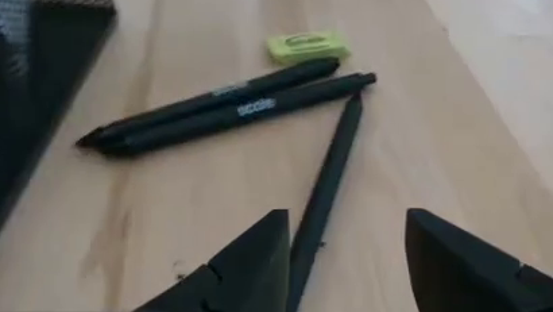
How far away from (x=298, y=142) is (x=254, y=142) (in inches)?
0.84

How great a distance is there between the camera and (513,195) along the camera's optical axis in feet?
0.635

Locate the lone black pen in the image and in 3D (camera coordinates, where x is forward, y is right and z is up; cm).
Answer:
[321,199], at (18.1, 1.9, -1.8)

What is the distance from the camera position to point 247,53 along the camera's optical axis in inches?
10.16

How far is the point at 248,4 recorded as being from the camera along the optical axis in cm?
29.8

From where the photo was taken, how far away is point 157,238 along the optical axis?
170 millimetres

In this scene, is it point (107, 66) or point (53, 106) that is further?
point (107, 66)

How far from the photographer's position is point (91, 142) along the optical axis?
19.7 centimetres

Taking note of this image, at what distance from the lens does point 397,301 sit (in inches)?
6.14

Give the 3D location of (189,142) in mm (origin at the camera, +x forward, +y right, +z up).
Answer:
(206, -40, 6)

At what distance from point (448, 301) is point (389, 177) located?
12.2cm

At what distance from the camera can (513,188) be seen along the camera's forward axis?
196mm

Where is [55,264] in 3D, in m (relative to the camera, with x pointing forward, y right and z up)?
(0.161, -0.079, -0.039)

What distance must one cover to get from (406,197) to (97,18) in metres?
0.202

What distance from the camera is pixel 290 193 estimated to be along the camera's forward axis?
7.41 inches

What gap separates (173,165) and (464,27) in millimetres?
224

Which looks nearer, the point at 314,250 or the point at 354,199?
the point at 314,250
